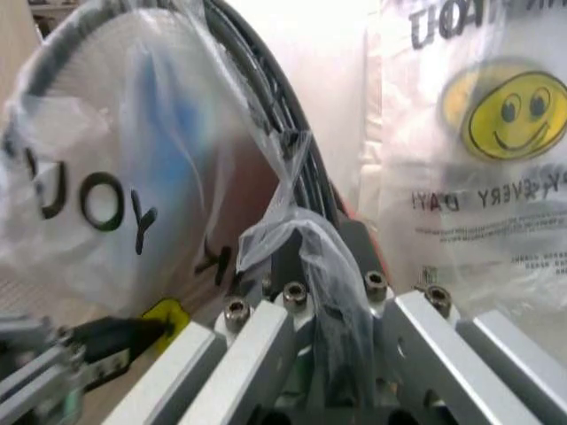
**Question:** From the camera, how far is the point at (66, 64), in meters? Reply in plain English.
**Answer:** Roughly 0.147m from the viewpoint.

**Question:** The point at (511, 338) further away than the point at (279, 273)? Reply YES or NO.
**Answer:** NO

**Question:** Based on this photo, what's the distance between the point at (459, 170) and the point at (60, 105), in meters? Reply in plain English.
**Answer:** My estimate is 0.344m.

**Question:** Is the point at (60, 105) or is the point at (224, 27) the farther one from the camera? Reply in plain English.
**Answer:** The point at (60, 105) is the more distant one.

